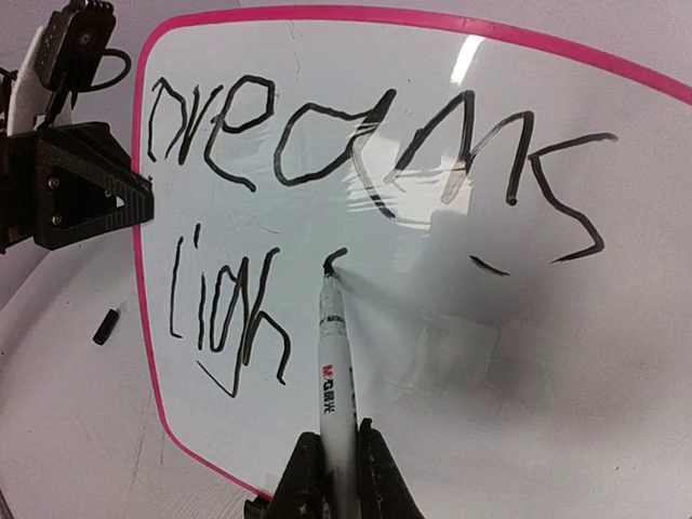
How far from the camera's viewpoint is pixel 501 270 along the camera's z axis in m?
0.115

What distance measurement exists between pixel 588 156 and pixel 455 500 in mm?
165

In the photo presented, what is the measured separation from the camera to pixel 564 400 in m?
0.118

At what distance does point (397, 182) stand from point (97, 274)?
430 mm

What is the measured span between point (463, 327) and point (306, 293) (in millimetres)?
62

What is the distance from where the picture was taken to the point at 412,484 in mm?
161

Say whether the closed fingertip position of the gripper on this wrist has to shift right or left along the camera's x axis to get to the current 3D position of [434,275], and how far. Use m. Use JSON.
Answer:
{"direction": "right", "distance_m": 0.030}

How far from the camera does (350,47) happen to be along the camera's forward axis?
110mm

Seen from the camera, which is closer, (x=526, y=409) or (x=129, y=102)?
(x=526, y=409)

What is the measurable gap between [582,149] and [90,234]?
22.0 centimetres

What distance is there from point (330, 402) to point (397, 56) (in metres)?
0.104

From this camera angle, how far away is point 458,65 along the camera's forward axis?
10.0 cm

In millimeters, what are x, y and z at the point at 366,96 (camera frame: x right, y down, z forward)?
(9, -53, 114)

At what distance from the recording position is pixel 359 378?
0.151 metres

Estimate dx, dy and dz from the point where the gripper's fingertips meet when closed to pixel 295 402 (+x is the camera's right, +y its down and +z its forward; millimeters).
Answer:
(-23, 18, 77)

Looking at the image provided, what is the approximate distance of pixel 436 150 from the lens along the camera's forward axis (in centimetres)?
11.1

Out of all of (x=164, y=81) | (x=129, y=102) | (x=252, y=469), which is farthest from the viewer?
(x=129, y=102)

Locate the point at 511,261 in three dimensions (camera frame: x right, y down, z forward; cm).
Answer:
(5.6, 0.0, 11.3)

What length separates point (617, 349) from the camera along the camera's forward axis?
0.105 m

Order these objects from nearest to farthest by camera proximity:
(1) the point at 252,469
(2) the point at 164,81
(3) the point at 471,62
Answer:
(3) the point at 471,62, (2) the point at 164,81, (1) the point at 252,469

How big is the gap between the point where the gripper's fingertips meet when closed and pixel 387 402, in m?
0.060

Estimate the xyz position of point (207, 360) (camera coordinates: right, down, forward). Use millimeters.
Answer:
(-72, 55, 189)

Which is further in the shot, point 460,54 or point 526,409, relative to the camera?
point 526,409

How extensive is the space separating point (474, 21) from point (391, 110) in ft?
0.132

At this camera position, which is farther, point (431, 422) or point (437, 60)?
point (431, 422)

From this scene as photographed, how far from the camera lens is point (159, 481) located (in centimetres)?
25.5

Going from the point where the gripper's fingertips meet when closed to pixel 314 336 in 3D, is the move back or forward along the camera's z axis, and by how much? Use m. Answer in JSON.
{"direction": "forward", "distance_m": 0.060}
